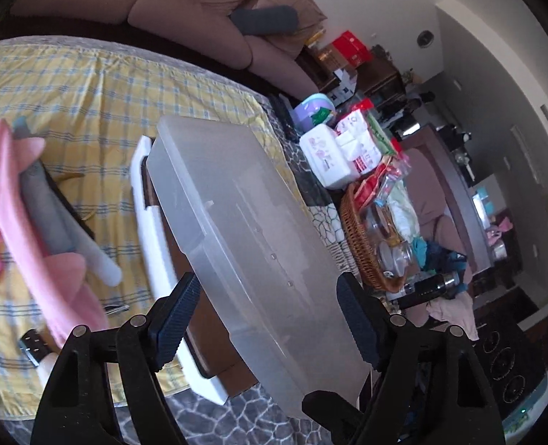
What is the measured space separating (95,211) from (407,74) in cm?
313.6

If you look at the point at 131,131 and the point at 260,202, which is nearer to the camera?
the point at 260,202

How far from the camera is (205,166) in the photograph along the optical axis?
0.421 ft

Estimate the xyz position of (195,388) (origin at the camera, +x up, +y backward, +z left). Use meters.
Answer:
(-0.146, -0.145, 0.067)

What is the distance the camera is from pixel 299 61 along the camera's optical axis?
53.07 inches

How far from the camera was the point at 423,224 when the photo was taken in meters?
1.47

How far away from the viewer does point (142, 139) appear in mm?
178

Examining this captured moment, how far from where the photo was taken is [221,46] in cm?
70.9

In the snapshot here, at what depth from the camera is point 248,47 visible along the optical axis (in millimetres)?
821

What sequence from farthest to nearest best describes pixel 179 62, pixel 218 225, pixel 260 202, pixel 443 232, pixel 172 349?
pixel 443 232 → pixel 179 62 → pixel 260 202 → pixel 218 225 → pixel 172 349

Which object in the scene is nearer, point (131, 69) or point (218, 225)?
point (218, 225)

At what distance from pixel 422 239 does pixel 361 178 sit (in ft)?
3.94

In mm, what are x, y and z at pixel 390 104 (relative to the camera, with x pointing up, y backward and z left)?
(1517, -2302, -1513)

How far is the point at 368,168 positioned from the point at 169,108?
1.691ft

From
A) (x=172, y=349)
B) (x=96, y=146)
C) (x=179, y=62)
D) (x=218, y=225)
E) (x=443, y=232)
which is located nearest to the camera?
(x=172, y=349)

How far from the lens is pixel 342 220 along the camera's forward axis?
52.8 cm

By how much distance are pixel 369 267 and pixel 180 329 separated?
0.47 m

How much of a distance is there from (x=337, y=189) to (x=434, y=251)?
1.24 meters

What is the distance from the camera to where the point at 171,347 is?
7.2 centimetres

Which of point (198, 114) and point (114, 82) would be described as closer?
point (114, 82)

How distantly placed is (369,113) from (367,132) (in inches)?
5.53

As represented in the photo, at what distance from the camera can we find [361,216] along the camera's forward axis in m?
0.54

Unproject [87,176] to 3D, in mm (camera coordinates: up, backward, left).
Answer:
(48, -171, 197)
